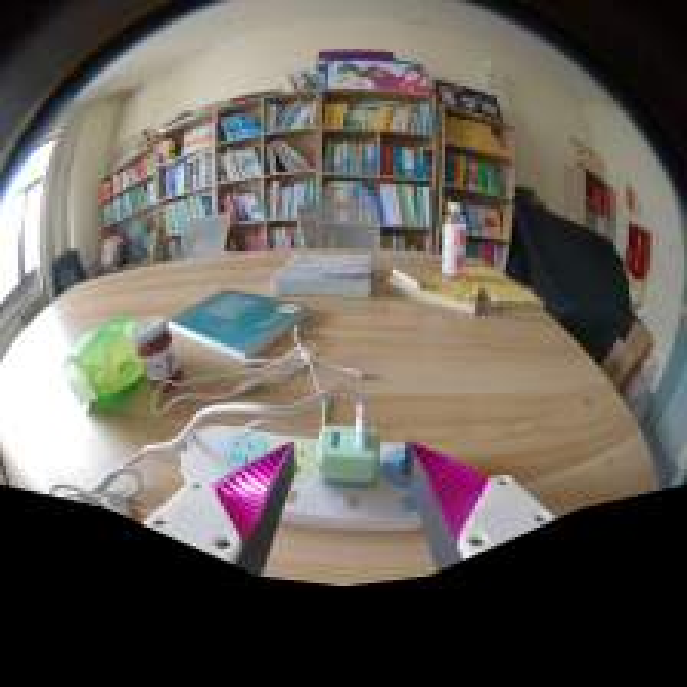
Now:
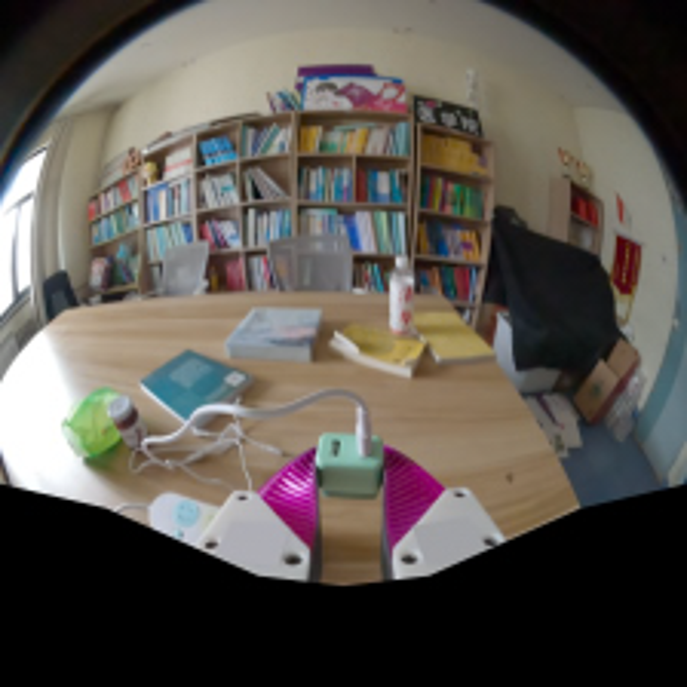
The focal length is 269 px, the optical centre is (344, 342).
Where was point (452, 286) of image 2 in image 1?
hidden
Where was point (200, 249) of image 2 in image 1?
[221, 221]
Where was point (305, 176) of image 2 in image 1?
[329, 150]
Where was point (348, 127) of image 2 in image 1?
[371, 105]
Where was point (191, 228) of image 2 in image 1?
[211, 201]
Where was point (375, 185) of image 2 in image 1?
[400, 160]
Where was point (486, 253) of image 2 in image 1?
[507, 230]
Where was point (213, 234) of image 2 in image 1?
[234, 207]
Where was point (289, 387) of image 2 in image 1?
[352, 318]
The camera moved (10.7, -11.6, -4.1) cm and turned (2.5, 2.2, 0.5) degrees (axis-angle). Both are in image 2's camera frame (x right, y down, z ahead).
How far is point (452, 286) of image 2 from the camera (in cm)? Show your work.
Same point in image 1: hidden, so can't triangulate
Depth ≈ 202.6 cm
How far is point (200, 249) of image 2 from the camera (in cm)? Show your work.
Same point in image 1: (221, 221)
Lens distortion: too large to triangulate
Depth ≈ 178.4 cm
